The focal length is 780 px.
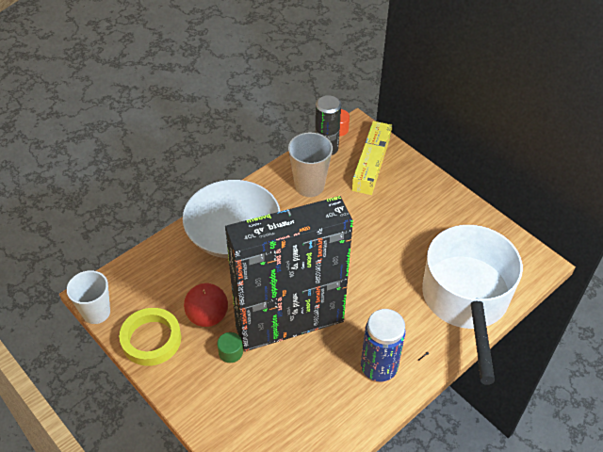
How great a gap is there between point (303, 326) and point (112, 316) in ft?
1.156

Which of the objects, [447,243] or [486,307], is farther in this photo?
[447,243]

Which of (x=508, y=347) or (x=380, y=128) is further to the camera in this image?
(x=508, y=347)

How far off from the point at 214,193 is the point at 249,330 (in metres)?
0.345

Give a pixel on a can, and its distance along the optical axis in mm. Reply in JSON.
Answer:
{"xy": [329, 120], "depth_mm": 1610}

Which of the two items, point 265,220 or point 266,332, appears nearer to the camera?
point 265,220

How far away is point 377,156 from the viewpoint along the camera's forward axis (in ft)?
5.383

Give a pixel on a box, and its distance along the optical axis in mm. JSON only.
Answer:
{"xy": [371, 158], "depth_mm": 1637}

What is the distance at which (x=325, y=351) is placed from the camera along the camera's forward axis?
4.561 ft

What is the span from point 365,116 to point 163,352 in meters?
0.739

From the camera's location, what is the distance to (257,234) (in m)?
1.184

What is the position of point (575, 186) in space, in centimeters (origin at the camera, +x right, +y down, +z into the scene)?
(53.6, -7.7, 151.9)

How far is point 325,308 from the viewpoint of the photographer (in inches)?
53.97

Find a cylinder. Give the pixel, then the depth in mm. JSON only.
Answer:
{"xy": [230, 347], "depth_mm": 1353}

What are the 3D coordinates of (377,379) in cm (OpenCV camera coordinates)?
(13.1, 26.5, 134.3)

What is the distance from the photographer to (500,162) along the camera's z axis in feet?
5.407

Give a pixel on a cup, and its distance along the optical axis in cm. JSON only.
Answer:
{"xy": [89, 291], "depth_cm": 142.9}

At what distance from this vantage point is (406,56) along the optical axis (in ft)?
5.582

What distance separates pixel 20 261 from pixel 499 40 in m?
1.821

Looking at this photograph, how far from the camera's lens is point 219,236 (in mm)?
1549

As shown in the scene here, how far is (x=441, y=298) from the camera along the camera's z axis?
1391 mm
